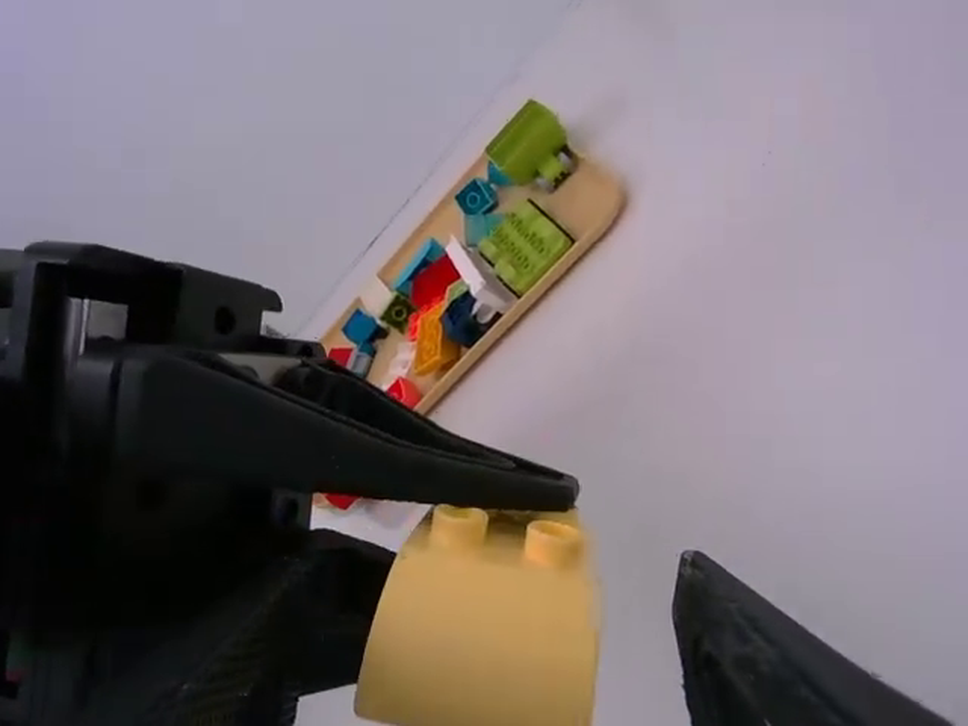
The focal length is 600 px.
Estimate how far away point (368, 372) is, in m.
0.604
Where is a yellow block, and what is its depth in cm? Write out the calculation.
Pixel: (481, 652)
Edge pixels: (377, 613), (599, 622)
Apparent span = sqrt((599 - 377)^2 + (622 - 613)^2) = 222 px
Actual span ≈ 3.1 cm
Depth = focal length * actual span / apparent span = 600 * 3.1 / 222 = 8.4 cm
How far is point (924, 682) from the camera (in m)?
0.191
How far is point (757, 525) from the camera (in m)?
0.254
